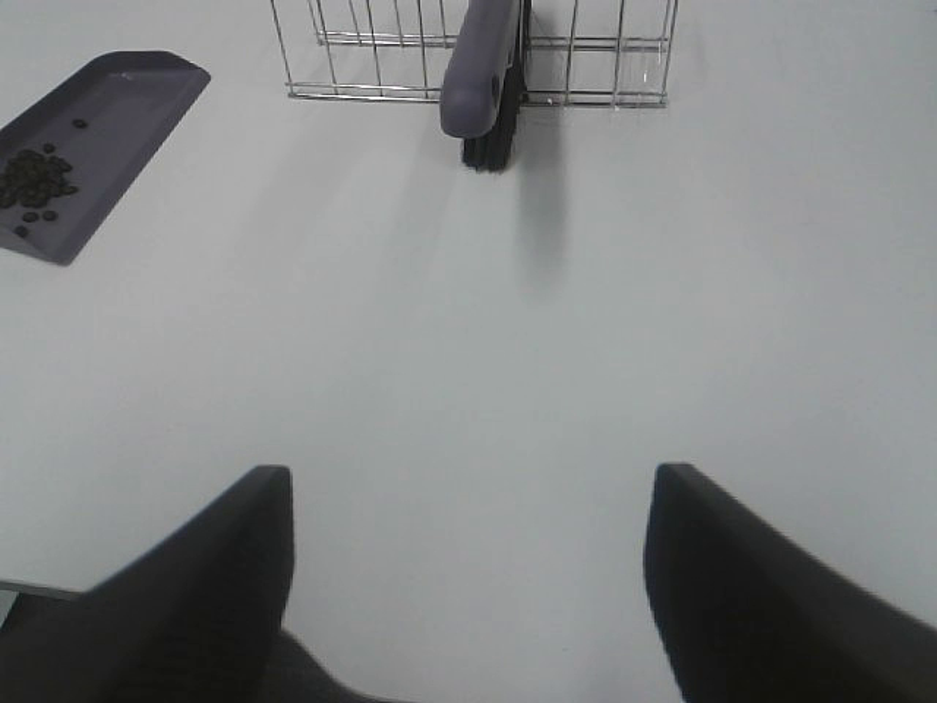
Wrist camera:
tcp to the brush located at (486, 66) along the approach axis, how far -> 11.6 inches
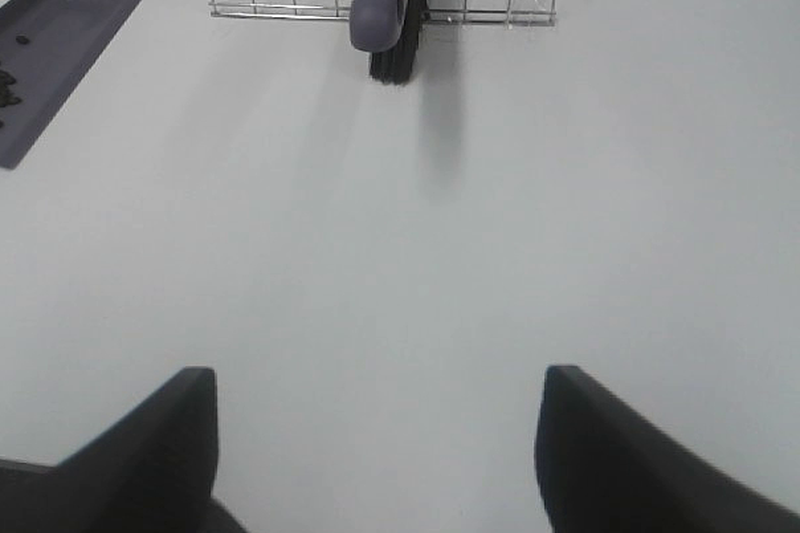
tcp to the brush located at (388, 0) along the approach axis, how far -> 11.1 inches
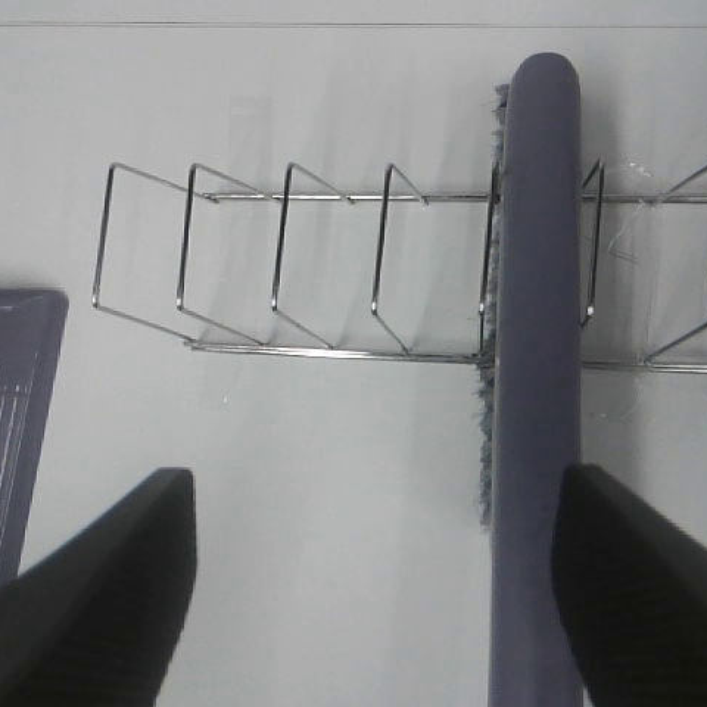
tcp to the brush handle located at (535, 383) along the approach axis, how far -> 5.4 inches
